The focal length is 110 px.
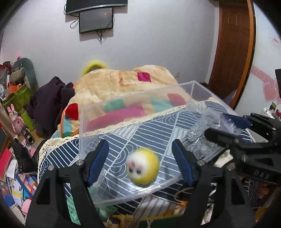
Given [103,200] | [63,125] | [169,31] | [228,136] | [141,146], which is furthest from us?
[169,31]

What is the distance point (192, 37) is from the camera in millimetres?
1308

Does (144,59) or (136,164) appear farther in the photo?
(144,59)

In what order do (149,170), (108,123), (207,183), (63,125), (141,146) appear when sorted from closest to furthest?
(207,183) → (149,170) → (141,146) → (108,123) → (63,125)

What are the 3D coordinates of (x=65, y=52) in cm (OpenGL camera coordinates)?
(-92.9, 75.3, -92.9)

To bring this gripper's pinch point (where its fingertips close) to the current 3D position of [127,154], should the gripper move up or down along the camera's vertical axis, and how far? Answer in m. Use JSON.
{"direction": "down", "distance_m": 0.040}

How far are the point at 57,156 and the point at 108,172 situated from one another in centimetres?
13.4

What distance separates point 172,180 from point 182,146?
3.5 cm

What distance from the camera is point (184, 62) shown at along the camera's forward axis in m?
1.58

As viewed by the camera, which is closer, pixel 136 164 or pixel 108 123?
pixel 136 164

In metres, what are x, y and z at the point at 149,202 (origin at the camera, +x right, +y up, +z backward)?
(0.013, -0.134, -0.120)

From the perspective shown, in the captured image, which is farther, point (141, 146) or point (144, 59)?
point (144, 59)

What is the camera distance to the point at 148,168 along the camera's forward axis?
0.12m

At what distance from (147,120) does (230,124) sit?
0.17 meters

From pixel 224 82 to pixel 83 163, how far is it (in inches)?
90.21

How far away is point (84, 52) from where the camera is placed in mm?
1034

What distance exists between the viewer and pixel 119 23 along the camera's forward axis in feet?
3.10

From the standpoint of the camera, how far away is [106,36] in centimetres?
100.5

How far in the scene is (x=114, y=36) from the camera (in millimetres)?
1041

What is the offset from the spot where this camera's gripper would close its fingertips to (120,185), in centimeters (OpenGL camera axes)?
(-3.2, -8.0, -1.1)

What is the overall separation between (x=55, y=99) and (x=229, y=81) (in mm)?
2347

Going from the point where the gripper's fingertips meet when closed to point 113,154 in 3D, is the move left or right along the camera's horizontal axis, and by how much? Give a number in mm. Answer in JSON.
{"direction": "left", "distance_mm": 50}

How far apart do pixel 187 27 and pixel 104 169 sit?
1.94 meters

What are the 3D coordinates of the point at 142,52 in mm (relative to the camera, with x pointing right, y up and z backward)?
(21, 820, -1298)

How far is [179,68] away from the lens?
163.3 cm

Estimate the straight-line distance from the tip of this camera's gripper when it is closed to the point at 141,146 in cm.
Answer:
7.1

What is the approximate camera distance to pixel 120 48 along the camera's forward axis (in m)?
1.18
